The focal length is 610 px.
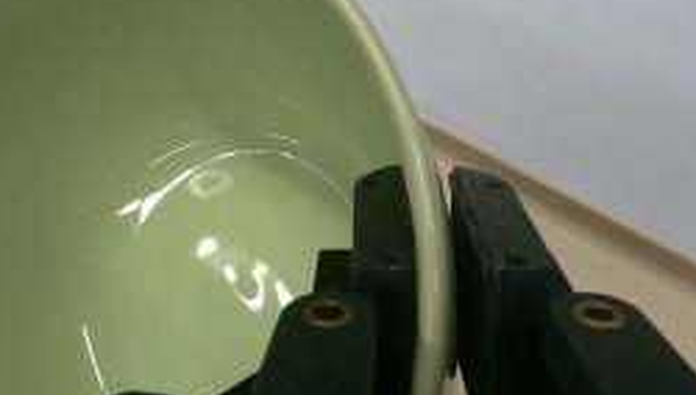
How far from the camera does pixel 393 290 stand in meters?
0.075

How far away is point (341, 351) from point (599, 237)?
16.4 centimetres

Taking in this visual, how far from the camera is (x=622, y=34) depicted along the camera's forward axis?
0.235 meters

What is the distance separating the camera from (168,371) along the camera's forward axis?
156 mm

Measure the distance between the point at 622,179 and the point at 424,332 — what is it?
6.47 inches

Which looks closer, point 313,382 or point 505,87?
point 313,382

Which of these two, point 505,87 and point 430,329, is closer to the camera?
point 430,329

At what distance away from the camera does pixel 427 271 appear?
77 mm

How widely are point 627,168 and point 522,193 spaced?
0.128 feet

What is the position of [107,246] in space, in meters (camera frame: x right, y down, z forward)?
(-0.066, 0.013, 0.169)

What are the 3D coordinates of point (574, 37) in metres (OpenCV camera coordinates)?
(0.093, -0.065, 0.240)

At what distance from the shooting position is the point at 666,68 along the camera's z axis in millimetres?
225

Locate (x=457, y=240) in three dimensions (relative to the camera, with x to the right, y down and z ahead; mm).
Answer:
(16, 6, 87)

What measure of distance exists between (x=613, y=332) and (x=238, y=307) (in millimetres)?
98

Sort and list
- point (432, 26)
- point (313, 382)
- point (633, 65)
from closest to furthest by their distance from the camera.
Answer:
point (313, 382) → point (633, 65) → point (432, 26)

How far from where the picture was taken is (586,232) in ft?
0.670

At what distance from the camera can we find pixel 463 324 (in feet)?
0.269

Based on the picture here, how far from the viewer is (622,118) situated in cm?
22.1

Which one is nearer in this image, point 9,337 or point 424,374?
point 424,374

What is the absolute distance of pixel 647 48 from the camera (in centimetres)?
23.0

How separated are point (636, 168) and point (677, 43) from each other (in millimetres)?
59

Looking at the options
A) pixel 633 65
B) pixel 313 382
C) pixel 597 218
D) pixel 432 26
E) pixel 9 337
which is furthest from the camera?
pixel 432 26

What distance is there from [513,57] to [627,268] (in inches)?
3.82
